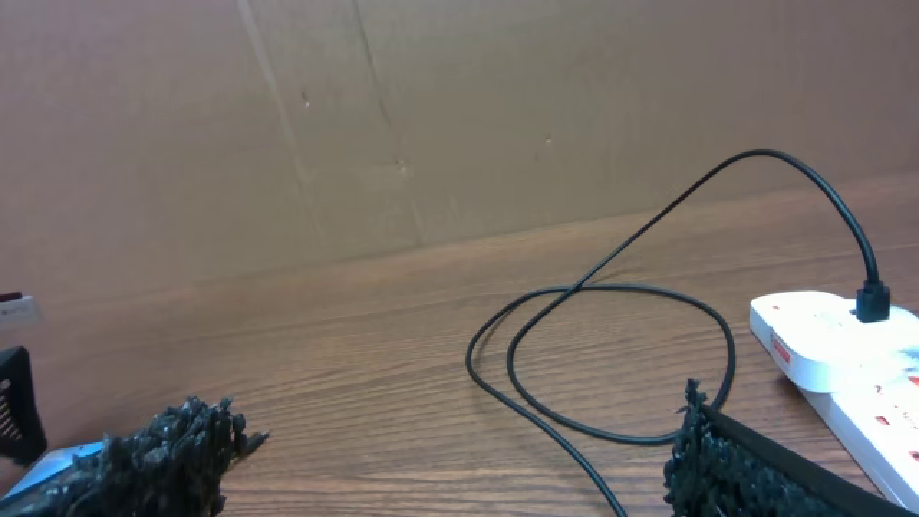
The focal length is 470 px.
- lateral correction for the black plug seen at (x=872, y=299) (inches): right: 9
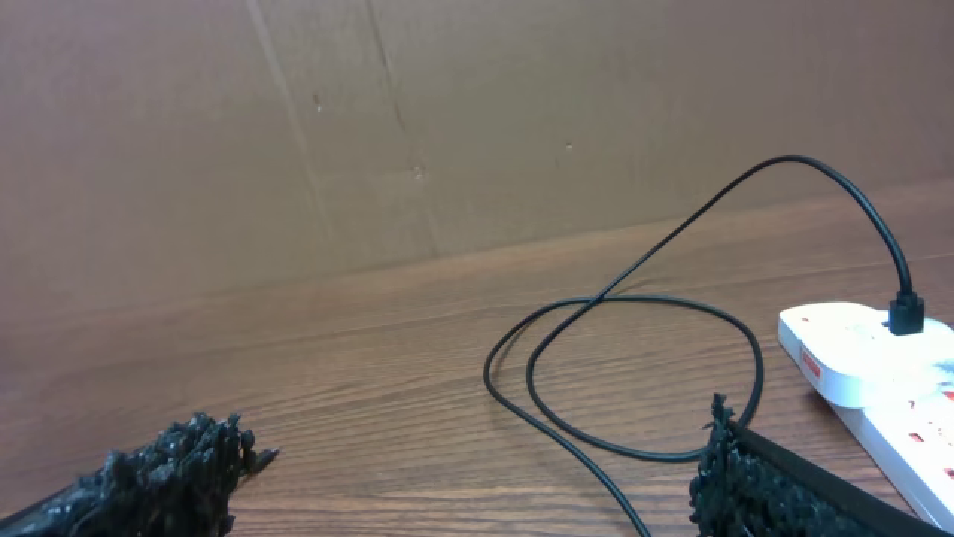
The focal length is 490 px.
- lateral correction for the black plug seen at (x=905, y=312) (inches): right: 9
